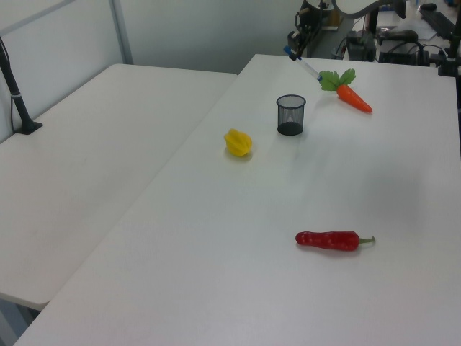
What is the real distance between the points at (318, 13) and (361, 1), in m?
0.180
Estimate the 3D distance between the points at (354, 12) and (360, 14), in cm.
1.4
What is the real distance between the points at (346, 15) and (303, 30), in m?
0.175
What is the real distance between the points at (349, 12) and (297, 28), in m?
0.207
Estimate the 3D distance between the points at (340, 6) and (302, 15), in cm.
17.9
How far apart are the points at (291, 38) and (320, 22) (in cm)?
8.3
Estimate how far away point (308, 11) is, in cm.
110.1
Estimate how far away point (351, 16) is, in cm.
96.9
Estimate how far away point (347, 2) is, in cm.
93.9
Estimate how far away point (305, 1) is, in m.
1.105
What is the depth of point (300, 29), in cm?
114.2
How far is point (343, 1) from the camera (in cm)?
94.4
